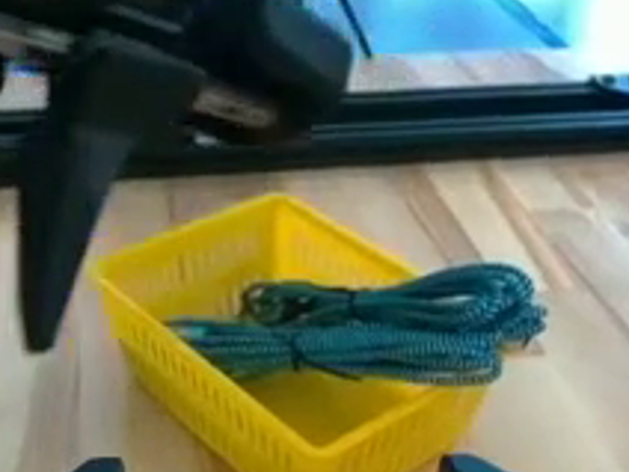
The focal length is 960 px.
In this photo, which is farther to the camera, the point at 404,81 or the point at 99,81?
the point at 404,81

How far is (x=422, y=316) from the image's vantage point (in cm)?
36.4

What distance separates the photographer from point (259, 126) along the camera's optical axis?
294mm

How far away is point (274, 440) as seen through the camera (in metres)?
0.337

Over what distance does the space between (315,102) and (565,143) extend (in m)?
0.411

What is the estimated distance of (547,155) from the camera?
0.655 metres

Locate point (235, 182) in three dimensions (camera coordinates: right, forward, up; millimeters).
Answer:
(-50, 602, 32)

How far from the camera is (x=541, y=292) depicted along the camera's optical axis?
0.514 m

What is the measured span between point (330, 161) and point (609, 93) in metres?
0.208

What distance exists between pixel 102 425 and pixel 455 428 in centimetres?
14.8

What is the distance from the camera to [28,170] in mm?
254

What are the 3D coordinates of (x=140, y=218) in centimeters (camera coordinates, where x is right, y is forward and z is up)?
(-10.1, 55.7, 1.0)

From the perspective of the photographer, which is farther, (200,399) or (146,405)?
(146,405)

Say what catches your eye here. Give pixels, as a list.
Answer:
- yellow basket (289, 396)
- teal cable (381, 328)

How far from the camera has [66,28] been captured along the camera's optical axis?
0.246m

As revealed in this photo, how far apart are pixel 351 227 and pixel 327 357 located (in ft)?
0.644

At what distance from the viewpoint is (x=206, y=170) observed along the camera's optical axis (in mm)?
607

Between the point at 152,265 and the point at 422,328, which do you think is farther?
the point at 152,265
